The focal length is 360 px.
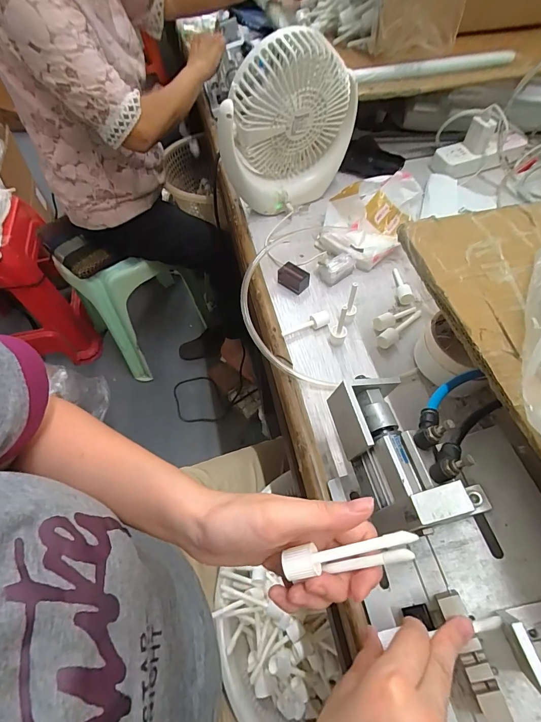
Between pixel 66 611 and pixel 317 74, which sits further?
pixel 317 74

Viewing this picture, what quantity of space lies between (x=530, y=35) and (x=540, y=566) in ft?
2.805

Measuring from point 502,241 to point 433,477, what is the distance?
22.7cm

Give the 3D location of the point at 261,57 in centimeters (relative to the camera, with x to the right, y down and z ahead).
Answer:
(-1.1, -35.6, 42.8)

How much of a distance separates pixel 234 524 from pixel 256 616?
34.4 cm

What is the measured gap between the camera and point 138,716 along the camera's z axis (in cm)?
19.8

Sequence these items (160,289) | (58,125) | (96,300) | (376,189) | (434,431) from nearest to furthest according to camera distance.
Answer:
(434,431)
(376,189)
(58,125)
(96,300)
(160,289)

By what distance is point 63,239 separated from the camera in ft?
3.170

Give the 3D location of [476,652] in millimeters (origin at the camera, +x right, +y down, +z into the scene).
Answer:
(135, 191, 239)

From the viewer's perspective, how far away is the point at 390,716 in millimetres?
172

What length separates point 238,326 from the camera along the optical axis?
1230 millimetres

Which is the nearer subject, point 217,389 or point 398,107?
point 398,107

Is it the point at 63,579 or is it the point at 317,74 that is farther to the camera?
the point at 317,74

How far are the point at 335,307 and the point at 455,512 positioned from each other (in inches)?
11.35

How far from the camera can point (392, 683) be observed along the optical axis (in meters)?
0.180

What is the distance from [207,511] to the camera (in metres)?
0.225

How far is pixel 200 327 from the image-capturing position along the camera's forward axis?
139.3 centimetres

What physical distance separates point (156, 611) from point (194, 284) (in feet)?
4.215

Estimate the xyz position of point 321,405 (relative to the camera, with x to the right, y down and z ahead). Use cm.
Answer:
(5.7, 5.0, 40.9)

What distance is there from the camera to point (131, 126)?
24.90 inches

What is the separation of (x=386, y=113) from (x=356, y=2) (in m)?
0.178

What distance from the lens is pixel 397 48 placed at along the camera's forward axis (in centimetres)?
59.3

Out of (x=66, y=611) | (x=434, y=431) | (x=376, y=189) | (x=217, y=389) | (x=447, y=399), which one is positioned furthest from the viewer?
(x=217, y=389)
